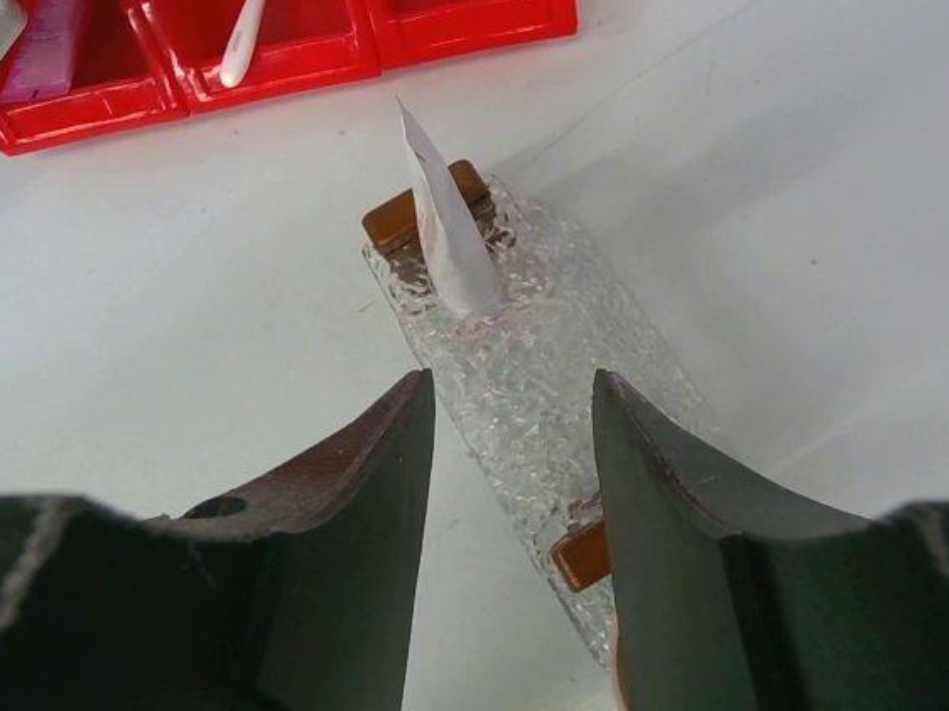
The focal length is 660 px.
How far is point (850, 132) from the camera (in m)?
0.389
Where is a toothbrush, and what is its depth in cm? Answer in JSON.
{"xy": [242, 31], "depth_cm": 38.6}
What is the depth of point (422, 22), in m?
0.386
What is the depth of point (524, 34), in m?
0.394
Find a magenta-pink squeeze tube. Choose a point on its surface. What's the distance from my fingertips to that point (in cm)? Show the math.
Where the fingertips would meet: at (512, 385), depth ≈ 14.9 cm
Magenta-pink squeeze tube: at (43, 70), depth ≈ 39.8 cm
Ahead = object depth - fingertip depth = 39.8 - 14.9 = 24.9 cm
Right of the fingertips ≈ -28.9 cm
Down from the fingertips ≈ -16.3 cm
Total distance = √(ahead² + right² + down²) = √(24.9² + (-28.9)² + (-16.3)²) = 41.5 cm
